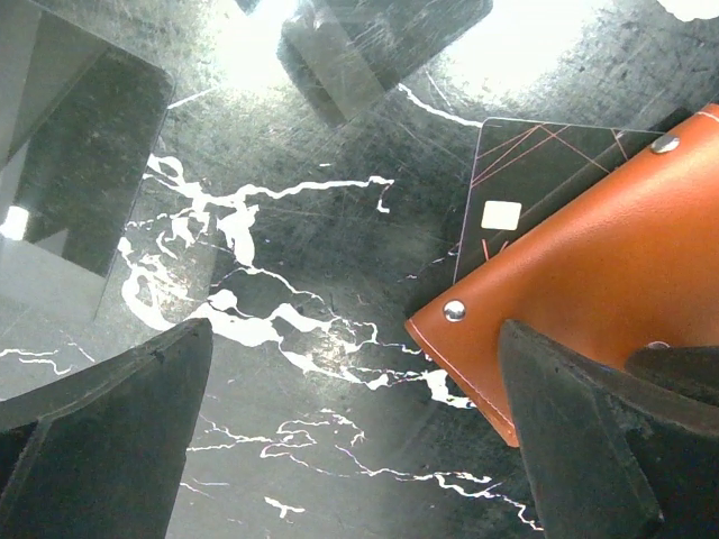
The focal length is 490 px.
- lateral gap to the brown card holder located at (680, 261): 3.5 in to the right
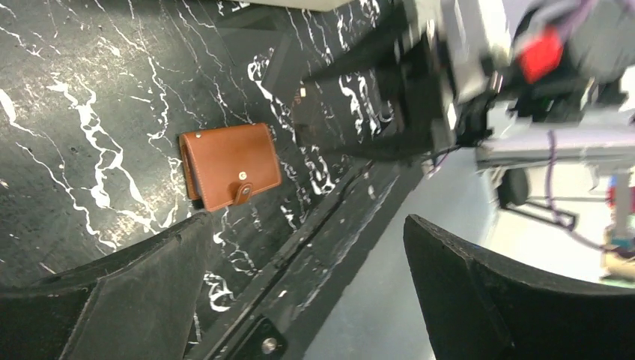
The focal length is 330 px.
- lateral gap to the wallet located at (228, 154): 3.5 in to the left
